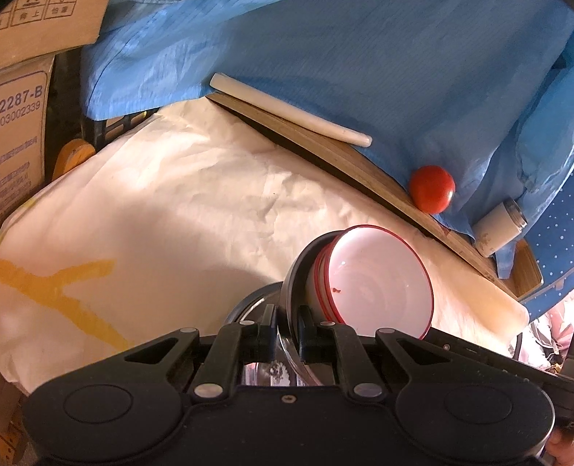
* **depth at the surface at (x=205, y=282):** 22cm.
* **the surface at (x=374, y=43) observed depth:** 27cm.
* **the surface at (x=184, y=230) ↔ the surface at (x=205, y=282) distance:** 6cm.
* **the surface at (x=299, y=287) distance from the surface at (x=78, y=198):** 19cm.
